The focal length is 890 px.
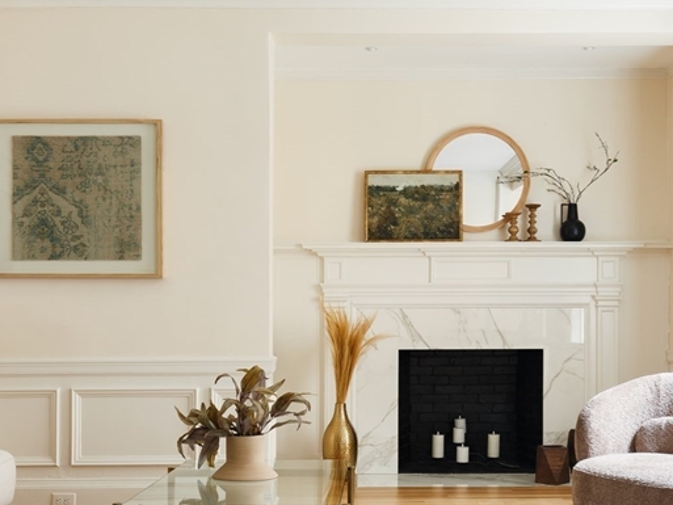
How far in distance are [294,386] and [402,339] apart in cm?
74

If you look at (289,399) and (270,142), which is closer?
(289,399)

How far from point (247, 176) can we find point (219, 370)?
1009 mm

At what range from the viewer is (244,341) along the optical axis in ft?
15.1

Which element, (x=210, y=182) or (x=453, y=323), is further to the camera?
(x=453, y=323)

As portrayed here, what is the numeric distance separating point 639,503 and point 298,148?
10.9 ft

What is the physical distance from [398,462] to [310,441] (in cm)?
61

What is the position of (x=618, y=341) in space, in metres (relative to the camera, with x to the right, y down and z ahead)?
(1.79, 0.57, 5.58)

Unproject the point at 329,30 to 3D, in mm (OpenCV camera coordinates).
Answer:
(-31, -1146, 4717)

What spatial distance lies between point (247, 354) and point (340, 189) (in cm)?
154

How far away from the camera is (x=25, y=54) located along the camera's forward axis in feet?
15.4

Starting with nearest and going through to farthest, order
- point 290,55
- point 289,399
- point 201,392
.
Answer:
point 289,399, point 201,392, point 290,55

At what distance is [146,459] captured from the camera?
14.9ft

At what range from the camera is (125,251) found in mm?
4605

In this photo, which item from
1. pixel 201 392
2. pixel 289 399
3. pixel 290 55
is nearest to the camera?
pixel 289 399

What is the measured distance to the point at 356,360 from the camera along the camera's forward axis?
5394mm

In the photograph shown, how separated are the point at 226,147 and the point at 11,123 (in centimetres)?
109

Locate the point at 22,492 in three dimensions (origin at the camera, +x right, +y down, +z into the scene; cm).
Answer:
(-159, 122, 452)

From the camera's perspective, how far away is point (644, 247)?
5540 mm

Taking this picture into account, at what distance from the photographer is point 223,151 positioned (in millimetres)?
4652

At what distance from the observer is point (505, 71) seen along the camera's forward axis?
5711 mm

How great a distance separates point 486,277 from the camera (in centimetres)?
562
